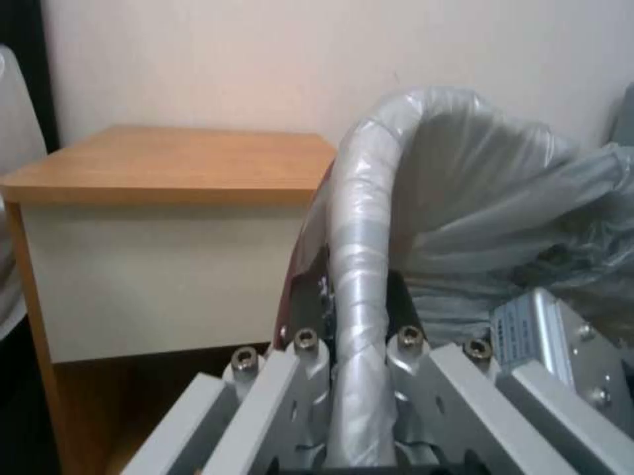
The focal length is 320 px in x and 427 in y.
Find the table and give the pixel.
[177, 158]
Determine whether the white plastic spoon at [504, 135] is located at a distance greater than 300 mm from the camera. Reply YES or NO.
not visible
I want to know how far pixel [459, 30] is from the camera. Use millimeters.
699
